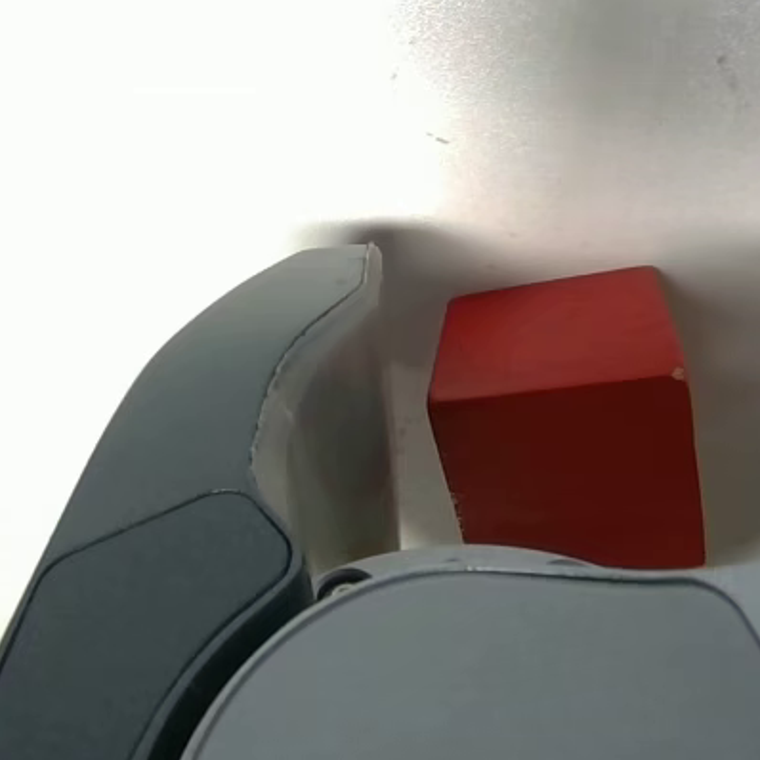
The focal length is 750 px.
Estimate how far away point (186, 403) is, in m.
0.087
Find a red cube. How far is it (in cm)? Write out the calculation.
Location: (558, 392)
Opposite edges: (438, 449), (689, 413)
Span in pixels = sqrt((689 - 438)^2 + (449 - 413)^2) = 254 px
Actual span ≈ 3.9 cm
Distance = focal length * actual span / span in pixels = 750 * 3.9 / 254 = 11.5 cm
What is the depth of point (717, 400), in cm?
15.3
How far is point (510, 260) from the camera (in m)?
0.146
